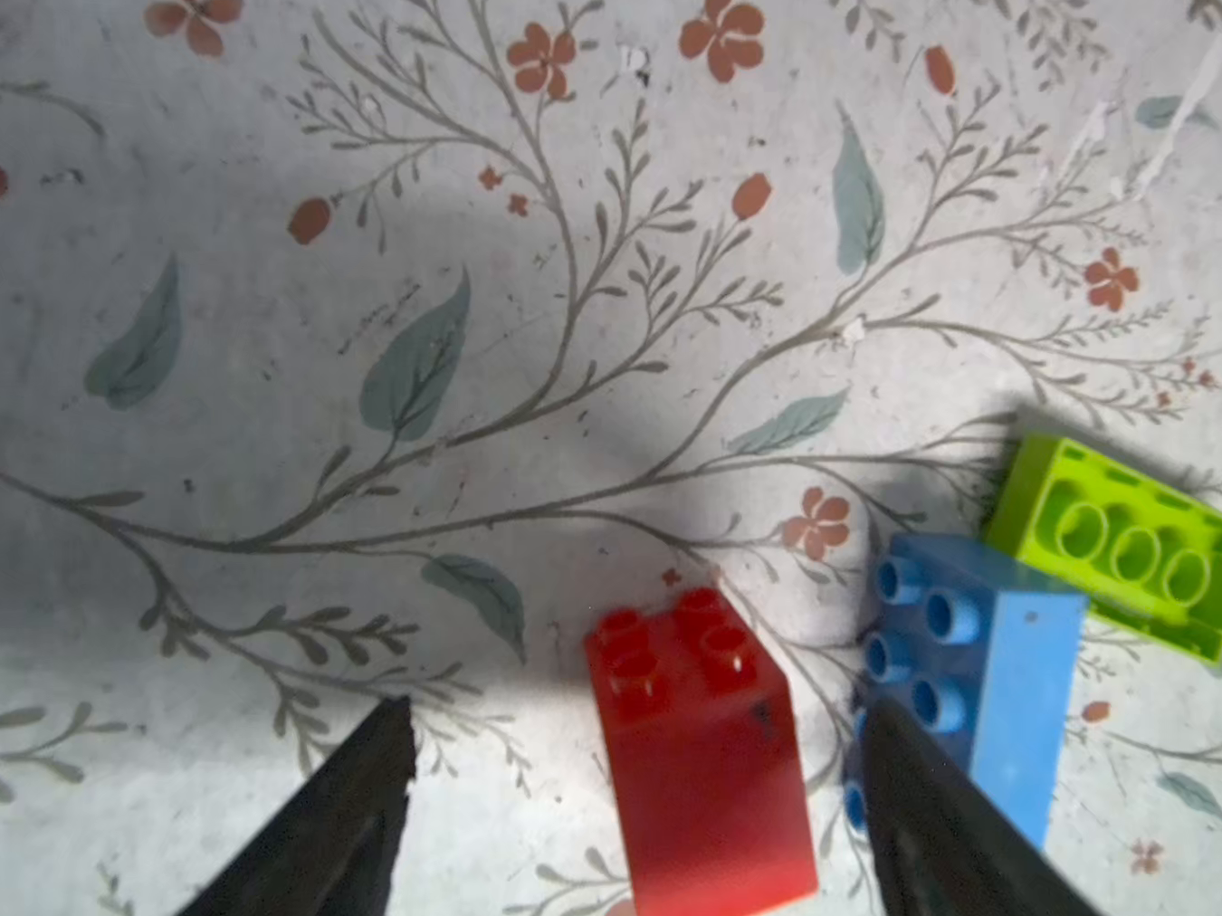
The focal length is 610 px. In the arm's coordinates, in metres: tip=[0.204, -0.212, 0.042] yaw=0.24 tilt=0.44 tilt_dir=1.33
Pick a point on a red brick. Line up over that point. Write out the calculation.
Red brick: pixel (695, 748)
Going straight down, the gripper lands at: (631, 729)
Offset right in the image ≈ 0.010 m
Offset up in the image ≈ -0.005 m
Image right, in the arm's axes = (cos(yaw), sin(yaw)) = (cos(0.24), sin(0.24)) = (0.971, 0.238)
Image up, in the arm's axes = (-sin(yaw), cos(yaw)) = (-0.238, 0.971)
Move = offset right × image right + offset up × image up = 0.010 × (0.971, 0.238) + (-0.005) × (-0.238, 0.971) = (0.011, -0.002) m
Target = tip + move = (0.204, -0.212) + (0.011, -0.002) = (0.215, -0.214) m
Distance to move = √(0.011² + (-0.002)²) = 0.011 m
Already lined up (within 0.02 m)? 0.011 < 0.02, so yes
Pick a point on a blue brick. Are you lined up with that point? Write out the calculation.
Blue brick: pixel (986, 693)
Going straight down, the gripper lands at: (631, 729)
Offset right in the image ≈ 0.063 m
Offset up in the image ≈ -0.002 m
Image right, in the arm's axes = (cos(yaw), sin(yaw)) = (cos(0.24), sin(0.24)) = (0.971, 0.238)
Image up, in the arm's axes = (-sin(yaw), cos(yaw)) = (-0.238, 0.971)
Move = offset right × image right + offset up × image up = 0.063 × (0.971, 0.238) + (-0.002) × (-0.238, 0.971) = (0.062, 0.013) m
Target = tip + move = (0.204, -0.212) + (0.062, 0.013) = (0.266, -0.199) m
Distance to move = √(0.062² + 0.013²) = 0.063 m
Lined up (within 0.02 m)? 0.063 ≥ 0.02, so no
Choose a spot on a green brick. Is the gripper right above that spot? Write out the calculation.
Green brick: pixel (1129, 546)
Going straight down, the gripper lands at: (631, 729)
Offset right in the image ≈ 0.121 m
Offset up in the image ≈ 0.012 m
Image right, in the arm's axes = (cos(yaw), sin(yaw)) = (cos(0.24), sin(0.24)) = (0.971, 0.238)
Image up, in the arm's axes = (-sin(yaw), cos(yaw)) = (-0.238, 0.971)
Move = offset right × image right + offset up × image up = 0.121 × (0.971, 0.238) + 0.012 × (-0.238, 0.971) = (0.115, 0.040) m
Target = tip + move = (0.204, -0.212) + (0.115, 0.040) = (0.319, -0.172) m
Distance to move = √(0.115² + 0.040²) = 0.122 m
Lined up (within 0.02 m)? 0.122 ≥ 0.02, so no
